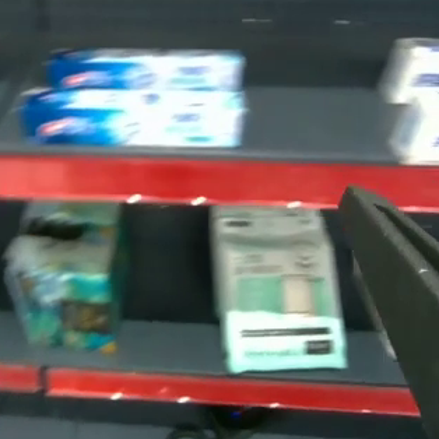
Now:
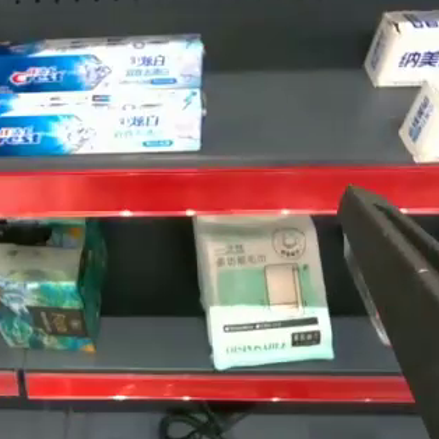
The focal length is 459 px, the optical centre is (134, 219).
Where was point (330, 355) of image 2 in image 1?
[340, 365]
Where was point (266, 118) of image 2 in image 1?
[293, 124]
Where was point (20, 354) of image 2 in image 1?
[44, 349]
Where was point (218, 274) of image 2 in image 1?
[237, 281]
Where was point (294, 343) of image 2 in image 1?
[306, 351]
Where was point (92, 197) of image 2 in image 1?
[134, 184]
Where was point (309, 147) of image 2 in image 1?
[332, 149]
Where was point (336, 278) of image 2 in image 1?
[348, 295]
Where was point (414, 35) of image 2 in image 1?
[428, 58]
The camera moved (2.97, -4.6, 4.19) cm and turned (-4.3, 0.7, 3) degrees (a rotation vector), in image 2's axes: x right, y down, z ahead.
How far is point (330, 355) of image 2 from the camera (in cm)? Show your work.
Same point in image 1: (340, 365)
Lens distortion: small
With the camera's turn undone = (340, 365) rotated by (4.3, -0.7, -3) degrees = (336, 317)
Shift in y = 317 − 355 = -38 px
Pixels from centre = 317 − 219 = 98 px
Depth = (focal length × move down − pixels from centre × move ahead) ÷ shift = (459 × (-4.6) − 98 × 4.19) ÷ (-38) = (-2111.4 − 410.62) ÷ (-38) = -2522.02 ÷ (-38) = 66.4 cm
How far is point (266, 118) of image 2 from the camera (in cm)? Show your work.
Same point in image 1: (293, 124)
Lens distortion: small
With the camera's turn undone = (293, 124) rotated by (4.3, -0.7, -3) degrees = (284, 80)
Shift in y = 80 − 118 = -38 px
Pixels from centre = 80 − 219 = -139 px
Depth = (focal length × move down − pixels from centre × move ahead) ÷ shift = (459 × (-4.6) − (-139) × 4.19) ÷ (-38) = (-2111.4 − (-582.41)) ÷ (-38) = -1528.99 ÷ (-38) = 40.2 cm
